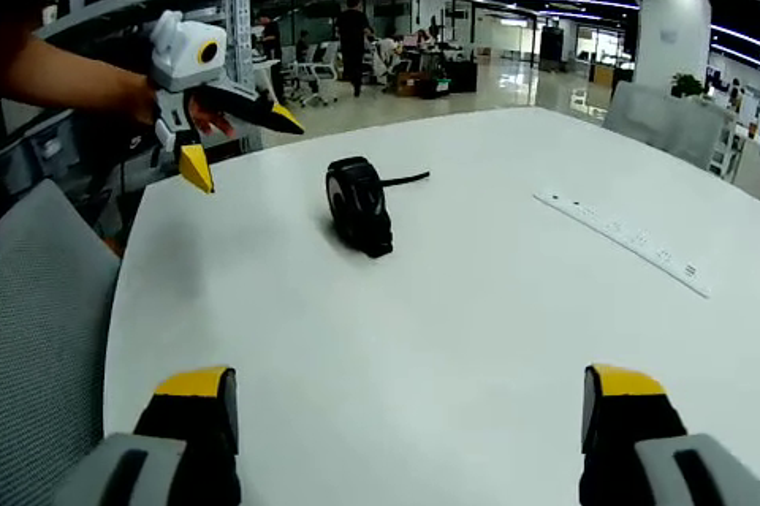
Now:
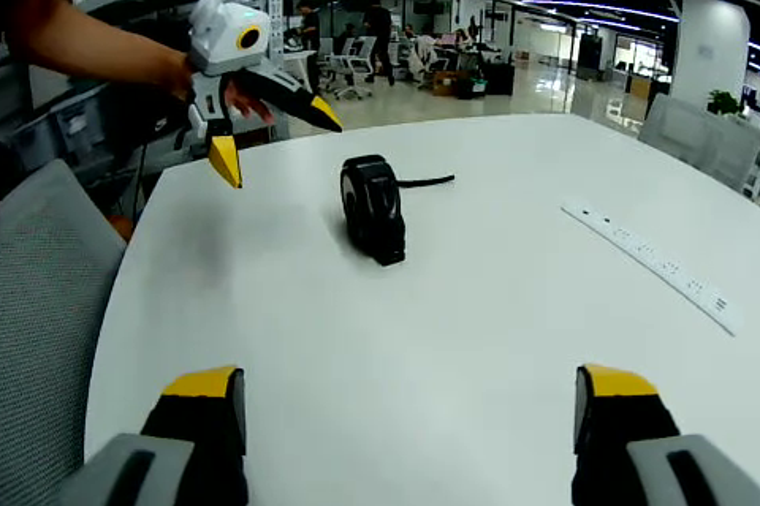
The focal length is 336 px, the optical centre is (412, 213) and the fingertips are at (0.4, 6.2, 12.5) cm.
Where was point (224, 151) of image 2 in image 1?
[195, 159]
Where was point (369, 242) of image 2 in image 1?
[358, 238]
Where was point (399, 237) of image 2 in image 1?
[387, 231]
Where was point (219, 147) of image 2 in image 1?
[190, 157]
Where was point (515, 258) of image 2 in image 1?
[495, 244]
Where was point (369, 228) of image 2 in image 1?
[358, 225]
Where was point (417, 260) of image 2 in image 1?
[402, 254]
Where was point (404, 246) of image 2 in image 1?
[391, 239]
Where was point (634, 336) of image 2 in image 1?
[611, 306]
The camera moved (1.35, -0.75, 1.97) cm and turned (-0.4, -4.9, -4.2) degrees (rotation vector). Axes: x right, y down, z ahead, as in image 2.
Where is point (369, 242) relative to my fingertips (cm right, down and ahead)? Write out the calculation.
Same point in image 1: (358, 238)
Lens distortion: too large to triangulate
Estimated depth ≈ 32.3 cm
Right of the camera = (x - centre x) * depth / focal length = (369 - 412) * 32.3 / 336 = -4.1 cm
Down from the camera = (y - centre y) * depth / focal length = (242 - 213) * 32.3 / 336 = 2.8 cm
From the fingertips = (right, down, depth) - fingertips = (-4.1, 2.8, 32.3) - (0.4, 6.2, 12.5) = (-4.5, -3.4, 19.8) cm
Between the fingers? no
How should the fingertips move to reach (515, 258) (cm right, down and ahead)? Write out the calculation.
Same point in image 1: (495, 244)
Lens distortion: small
With the camera's turn undone = (495, 244) rotated by (0.4, 4.9, 4.2) degrees = (524, 250)
Parallax in x = 524 - 515 = 9 px, too small to triangulate
Estimated depth ≈ 33.4 cm
Right of the camera ≈ 10.6 cm
Down from the camera ≈ 4.7 cm
From the fingertips = (right, down, depth) - fingertips = (10.6, 4.7, 33.4) - (0.4, 6.2, 12.5) = (10.2, -1.5, 20.9) cm
Between the fingers? no
